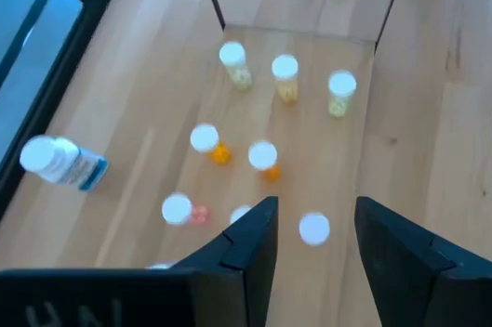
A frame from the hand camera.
1. If I tell a helper to swap the white cap at 204,135 with the white bottle at 63,163, in which direction would they carry the white cap at 204,135 across the image, right or left?
a: right
b: left
b
2. If the white bottle at 63,163 were nudged slightly to the right in the image, would the gap between it and the white cap at 204,135 in the photo shrink?
a: yes
b: no
a
